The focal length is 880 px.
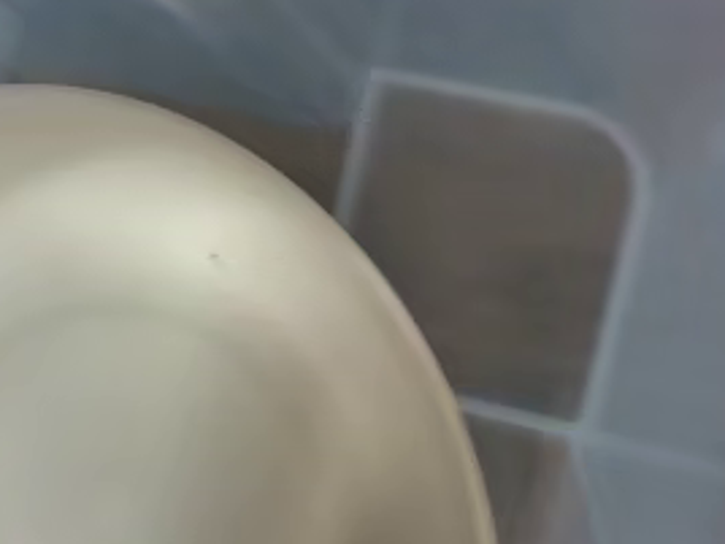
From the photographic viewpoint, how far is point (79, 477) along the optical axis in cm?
22.1

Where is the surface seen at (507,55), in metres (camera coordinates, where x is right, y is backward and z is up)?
(0.035, -0.214, 0.052)

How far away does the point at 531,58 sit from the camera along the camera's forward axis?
21.3cm

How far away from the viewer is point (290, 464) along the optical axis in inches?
8.17

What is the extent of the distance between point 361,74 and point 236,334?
7.2 cm

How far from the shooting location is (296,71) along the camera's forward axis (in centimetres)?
22.5

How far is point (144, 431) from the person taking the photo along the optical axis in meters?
0.22

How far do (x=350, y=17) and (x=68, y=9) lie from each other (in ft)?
0.25

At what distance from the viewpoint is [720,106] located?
204 millimetres

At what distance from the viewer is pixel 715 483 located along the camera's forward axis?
0.665 feet

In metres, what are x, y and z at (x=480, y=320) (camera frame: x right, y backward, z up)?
(0.029, -0.214, -0.012)

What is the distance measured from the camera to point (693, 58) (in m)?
0.21

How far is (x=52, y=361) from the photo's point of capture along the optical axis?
221 mm

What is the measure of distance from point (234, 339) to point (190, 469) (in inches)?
1.38

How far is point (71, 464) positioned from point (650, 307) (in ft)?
0.49

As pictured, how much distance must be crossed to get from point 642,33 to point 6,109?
0.14 meters

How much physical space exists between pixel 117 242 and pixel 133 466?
2.27 inches

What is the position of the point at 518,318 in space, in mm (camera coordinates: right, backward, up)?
(38, -212, -11)
